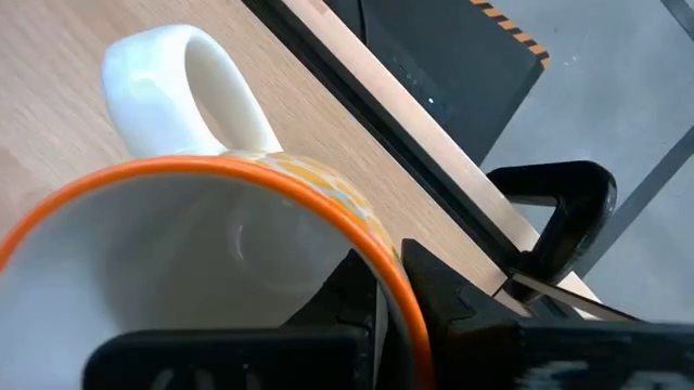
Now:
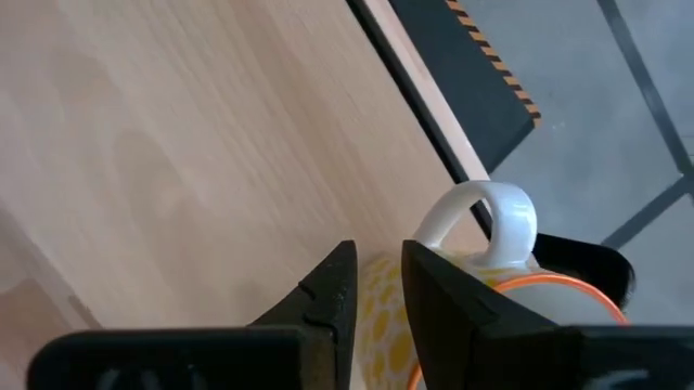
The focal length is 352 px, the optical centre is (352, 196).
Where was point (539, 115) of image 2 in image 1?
[547, 54]
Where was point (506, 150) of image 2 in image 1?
[517, 99]
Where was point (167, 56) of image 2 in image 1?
out of view
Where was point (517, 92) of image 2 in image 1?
[517, 35]
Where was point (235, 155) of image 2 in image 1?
[83, 132]
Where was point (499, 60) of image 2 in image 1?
[490, 6]
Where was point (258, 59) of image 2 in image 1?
[85, 19]
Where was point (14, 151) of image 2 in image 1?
out of view
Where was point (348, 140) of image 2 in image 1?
[212, 90]
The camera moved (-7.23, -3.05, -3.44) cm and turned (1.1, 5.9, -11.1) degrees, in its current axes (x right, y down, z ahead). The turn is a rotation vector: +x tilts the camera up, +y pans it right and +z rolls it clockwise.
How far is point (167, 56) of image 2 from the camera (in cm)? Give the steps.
Match in image 1: out of view, so can't triangulate
Depth by eye: about 17.4 cm
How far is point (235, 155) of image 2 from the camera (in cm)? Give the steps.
Match in image 1: (83, 132)
Lens distortion: small
Without the rotation = (83, 132) rotated by (-1.1, -5.9, 11.1) degrees = (41, 75)
Shift in x = 41 - 235 = -194 px
Pixels from centre = 41 - 352 = -311 px
Depth = (focal length * move right - pixels from centre * move ahead) / shift = (352 * (-7.23) - (-311) * (-3.44)) / (-194) = (-2544.96 - 1069.84) / (-194) = -3614.8 / (-194) = 18.6 cm
